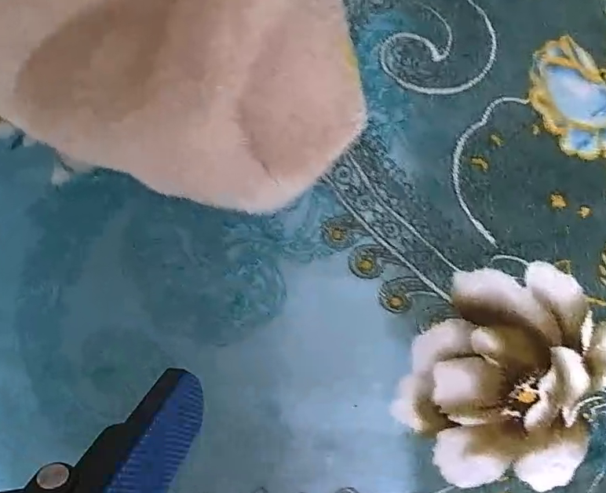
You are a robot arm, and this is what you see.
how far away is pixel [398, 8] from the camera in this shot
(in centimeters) 29.2 cm
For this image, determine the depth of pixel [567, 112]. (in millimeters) 274 mm
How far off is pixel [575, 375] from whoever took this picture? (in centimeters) 26.7 cm
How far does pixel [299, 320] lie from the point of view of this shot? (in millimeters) 301 mm
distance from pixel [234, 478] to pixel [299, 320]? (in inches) 4.9 in
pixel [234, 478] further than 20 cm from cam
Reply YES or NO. YES
